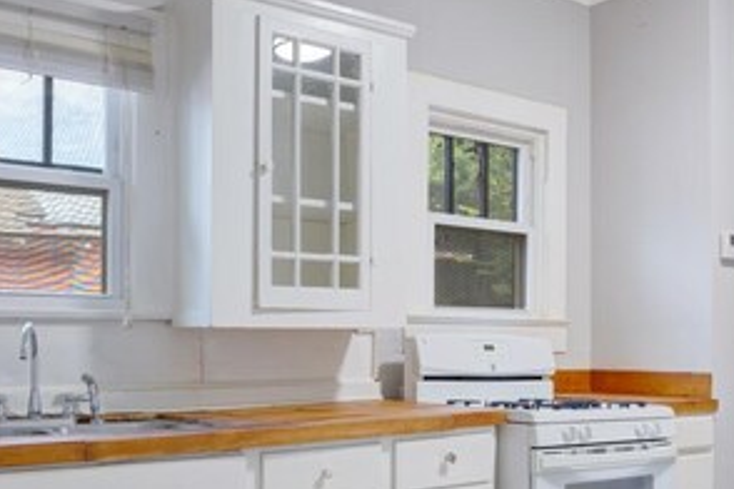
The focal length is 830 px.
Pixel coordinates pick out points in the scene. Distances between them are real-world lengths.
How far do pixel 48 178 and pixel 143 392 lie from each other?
0.72 m

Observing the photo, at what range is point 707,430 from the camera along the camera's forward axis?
3384 millimetres

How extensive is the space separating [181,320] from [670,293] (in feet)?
7.03

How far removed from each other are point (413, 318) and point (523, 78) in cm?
122

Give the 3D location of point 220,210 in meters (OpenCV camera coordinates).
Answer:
(-0.44, -0.09, 2.49)

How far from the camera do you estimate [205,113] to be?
2533 mm

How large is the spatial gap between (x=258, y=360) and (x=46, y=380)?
74 centimetres

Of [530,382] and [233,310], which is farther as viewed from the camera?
[530,382]

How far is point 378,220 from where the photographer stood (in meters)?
2.85

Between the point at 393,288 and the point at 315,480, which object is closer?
the point at 315,480

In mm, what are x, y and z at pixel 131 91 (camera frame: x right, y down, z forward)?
(-749, -475, 2653)

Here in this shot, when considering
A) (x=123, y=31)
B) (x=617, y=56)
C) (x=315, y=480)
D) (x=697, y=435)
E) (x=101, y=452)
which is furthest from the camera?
(x=617, y=56)

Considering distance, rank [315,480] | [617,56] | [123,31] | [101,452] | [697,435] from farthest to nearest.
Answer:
[617,56] > [697,435] > [123,31] > [315,480] > [101,452]

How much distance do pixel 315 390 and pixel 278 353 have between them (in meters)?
0.22

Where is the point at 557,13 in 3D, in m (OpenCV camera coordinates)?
(0.84, -1.02, 4.04)

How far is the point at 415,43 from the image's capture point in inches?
137

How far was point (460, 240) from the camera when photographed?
12.0 feet

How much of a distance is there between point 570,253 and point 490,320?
0.59 metres

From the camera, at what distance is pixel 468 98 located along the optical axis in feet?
11.8

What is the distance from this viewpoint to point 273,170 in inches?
103

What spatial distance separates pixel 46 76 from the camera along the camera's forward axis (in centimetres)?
253

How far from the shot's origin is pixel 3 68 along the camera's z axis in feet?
8.01

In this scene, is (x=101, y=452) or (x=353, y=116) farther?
(x=353, y=116)
